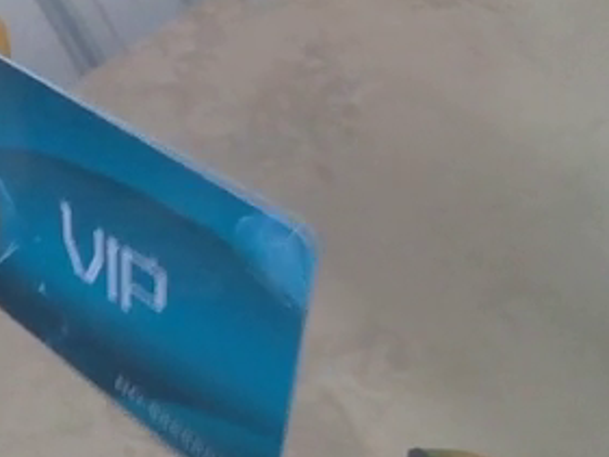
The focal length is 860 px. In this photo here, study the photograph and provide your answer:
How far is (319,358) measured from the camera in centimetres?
41.3

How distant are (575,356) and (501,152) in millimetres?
132

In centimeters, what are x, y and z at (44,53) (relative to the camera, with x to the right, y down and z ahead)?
(-22.9, -15.6, 72.6)

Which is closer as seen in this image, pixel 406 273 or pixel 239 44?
pixel 406 273

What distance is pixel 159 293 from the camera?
0.367ft

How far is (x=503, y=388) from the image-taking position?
0.37m

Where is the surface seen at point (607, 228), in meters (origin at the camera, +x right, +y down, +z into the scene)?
(0.133, -0.001, 0.413)

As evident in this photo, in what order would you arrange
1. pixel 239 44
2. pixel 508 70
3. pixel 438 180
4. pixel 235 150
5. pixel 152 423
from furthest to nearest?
pixel 239 44
pixel 235 150
pixel 508 70
pixel 438 180
pixel 152 423

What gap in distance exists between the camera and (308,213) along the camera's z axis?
1.591ft

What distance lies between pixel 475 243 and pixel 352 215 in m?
0.07

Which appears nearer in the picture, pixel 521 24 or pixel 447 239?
pixel 447 239

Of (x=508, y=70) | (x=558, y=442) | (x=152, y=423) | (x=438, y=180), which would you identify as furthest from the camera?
(x=508, y=70)

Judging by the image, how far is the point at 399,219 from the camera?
0.46 metres

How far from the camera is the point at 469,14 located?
1.850ft

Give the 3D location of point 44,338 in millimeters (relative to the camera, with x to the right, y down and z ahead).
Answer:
(-42, 18, 136)

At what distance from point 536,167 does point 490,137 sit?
3.5 cm

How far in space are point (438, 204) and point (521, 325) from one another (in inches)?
3.47

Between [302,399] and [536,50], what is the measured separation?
0.25m

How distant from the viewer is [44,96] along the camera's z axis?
10.9 centimetres

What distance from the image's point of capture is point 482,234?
1.425 ft

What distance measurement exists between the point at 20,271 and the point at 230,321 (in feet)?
0.15

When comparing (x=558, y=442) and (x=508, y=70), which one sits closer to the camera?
(x=558, y=442)

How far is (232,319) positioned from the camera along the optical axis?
0.342 ft
